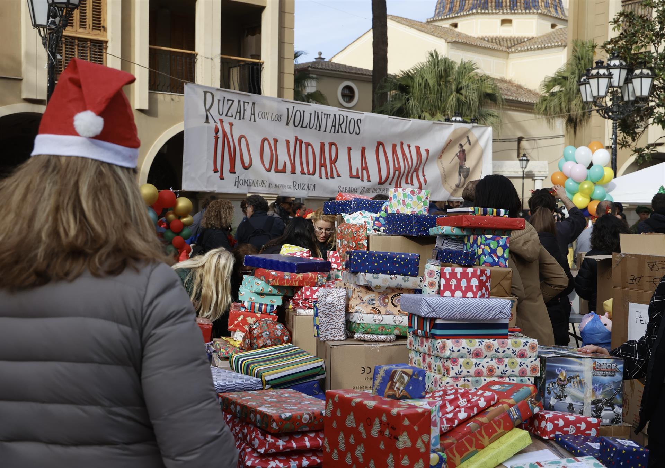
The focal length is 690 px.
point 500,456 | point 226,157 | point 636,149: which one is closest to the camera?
point 500,456

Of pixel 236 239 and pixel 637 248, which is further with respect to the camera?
pixel 236 239

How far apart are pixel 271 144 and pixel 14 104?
827 centimetres

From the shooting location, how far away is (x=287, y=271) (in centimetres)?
442

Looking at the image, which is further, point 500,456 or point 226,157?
point 226,157

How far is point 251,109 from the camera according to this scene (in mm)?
6711

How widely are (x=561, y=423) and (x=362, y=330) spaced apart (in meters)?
1.24

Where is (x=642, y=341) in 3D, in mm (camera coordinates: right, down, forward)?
(1419, 490, 3154)

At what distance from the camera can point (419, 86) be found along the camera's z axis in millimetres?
26094

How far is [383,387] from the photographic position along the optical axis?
2469mm

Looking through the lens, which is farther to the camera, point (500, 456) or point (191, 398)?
point (500, 456)

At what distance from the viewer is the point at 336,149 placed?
7.44m

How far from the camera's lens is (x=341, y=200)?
17.6 ft

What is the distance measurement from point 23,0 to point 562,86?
2428cm

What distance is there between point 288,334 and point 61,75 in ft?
9.00

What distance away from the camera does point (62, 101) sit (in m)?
1.66

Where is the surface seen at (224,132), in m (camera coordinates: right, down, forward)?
(-1.02, -0.96, 6.51)

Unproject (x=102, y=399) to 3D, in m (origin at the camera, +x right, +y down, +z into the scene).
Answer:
(-0.51, 0.37, 1.54)

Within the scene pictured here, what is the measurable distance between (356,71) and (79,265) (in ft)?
99.3

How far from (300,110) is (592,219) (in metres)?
7.84

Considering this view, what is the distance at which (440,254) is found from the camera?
3.99m

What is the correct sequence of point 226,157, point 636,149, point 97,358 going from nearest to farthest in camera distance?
point 97,358 < point 226,157 < point 636,149

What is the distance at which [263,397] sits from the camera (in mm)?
2844
